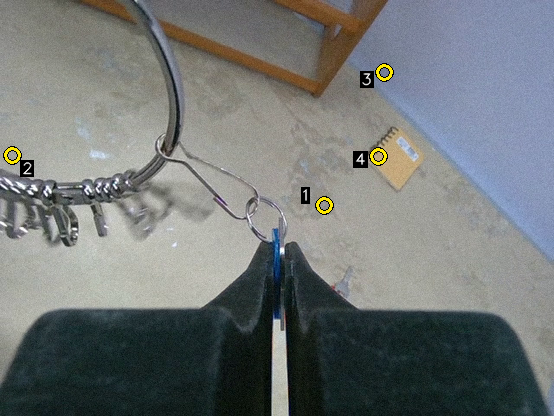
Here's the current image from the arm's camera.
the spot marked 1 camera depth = 21.3 inches.
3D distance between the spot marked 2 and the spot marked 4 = 21.0 inches.
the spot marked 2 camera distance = 16.3 inches.
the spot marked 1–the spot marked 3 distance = 12.6 inches.
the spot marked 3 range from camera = 26.1 inches.
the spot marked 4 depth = 23.5 inches.
